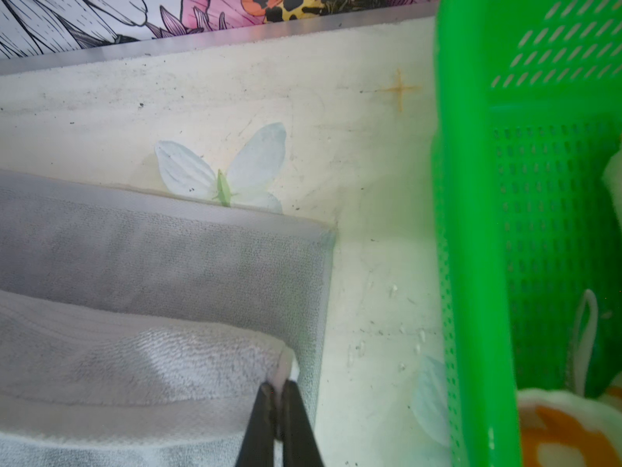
[INFO] the point at <286, 211> to the orange-and-cream towel located at <567, 428> dist: 7 inches
[INFO] the point at <484, 129> to the green basket located at <479, 202> dist: 1 inch
[INFO] the point at <331, 136> to the point at <420, 365> dist: 6 inches
[INFO] the point at <438, 254> to the point at <74, 48> dist: 14 inches
[INFO] the orange-and-cream towel located at <567, 428> depth estimate: 4 inches
[INFO] viewer distance to the green basket located at <479, 202>: 4 inches
